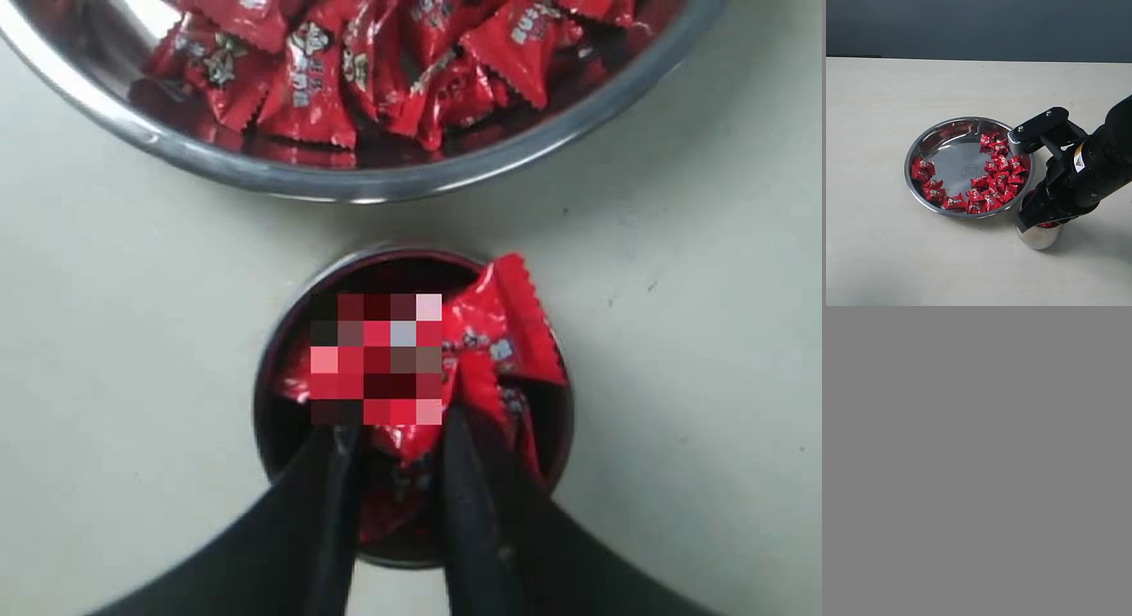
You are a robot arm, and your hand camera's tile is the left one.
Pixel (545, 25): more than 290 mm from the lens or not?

No

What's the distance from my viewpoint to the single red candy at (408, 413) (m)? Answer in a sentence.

From the lens, the single red candy at (408, 413) is about 0.105 m away.

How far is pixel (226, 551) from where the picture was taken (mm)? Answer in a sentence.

Along the camera's viewing axis, pixel (226, 551) is 70 mm out.

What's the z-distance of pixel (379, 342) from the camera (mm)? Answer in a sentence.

The camera sees pixel (379, 342) at a depth of 113 mm.

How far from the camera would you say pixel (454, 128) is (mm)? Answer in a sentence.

In this image, the depth of pixel (454, 128) is roughly 181 mm.

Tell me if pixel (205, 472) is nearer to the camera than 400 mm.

Yes

